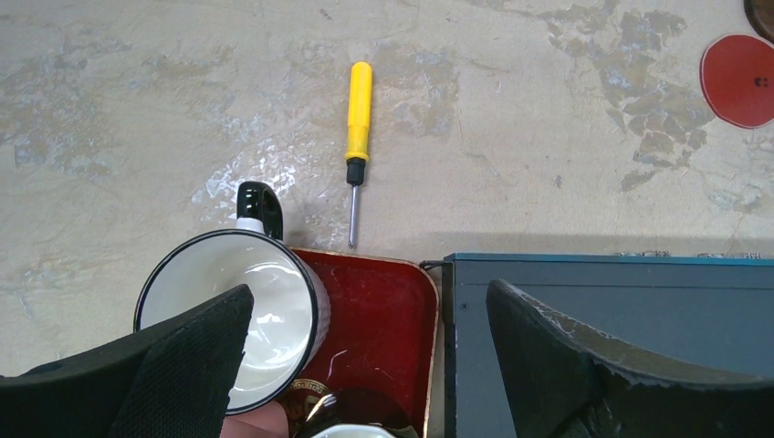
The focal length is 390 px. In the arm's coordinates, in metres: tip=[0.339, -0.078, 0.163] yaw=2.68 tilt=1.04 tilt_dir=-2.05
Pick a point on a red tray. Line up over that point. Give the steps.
Red tray: at (374, 355)
Where the gripper would land: (373, 297)
Offset right in the picture ~ 0.002 m
Offset up in the picture ~ -0.042 m
Picture right, in the arm's axes = (cos(yaw), sin(yaw)) = (cos(2.68), sin(2.68)) = (-0.895, 0.445)
Picture up, in the arm's axes = (-sin(yaw), cos(yaw)) = (-0.445, -0.895)
Move = offset right * picture right + offset up * picture up = 0.002 * (-0.895, 0.445) + (-0.042) * (-0.445, -0.895) = (0.017, 0.038) m
Target = tip + move = (0.339, -0.078) + (0.017, 0.038) = (0.356, -0.040) m
Length of the move = sqrt(0.017**2 + 0.038**2) = 0.042 m
Lined up already (within 0.02 m)? 0.042 >= 0.02, so no
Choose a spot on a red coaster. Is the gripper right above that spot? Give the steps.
Red coaster: at (737, 59)
Where the gripper would land: (373, 297)
Offset right in the picture ~ 0.317 m
Offset up in the picture ~ 0.207 m
Picture right, in the arm's axes = (cos(yaw), sin(yaw)) = (cos(2.68), sin(2.68)) = (-0.895, 0.445)
Picture up, in the arm's axes = (-sin(yaw), cos(yaw)) = (-0.445, -0.895)
Move = offset right * picture right + offset up * picture up = 0.317 * (-0.895, 0.445) + 0.207 * (-0.445, -0.895) = (-0.376, -0.044) m
Target = tip + move = (0.339, -0.078) + (-0.376, -0.044) = (-0.037, -0.122) m
Length of the move = sqrt((-0.376)**2 + (-0.044)**2) = 0.379 m
Lined up (within 0.02 m)? 0.379 >= 0.02, so no
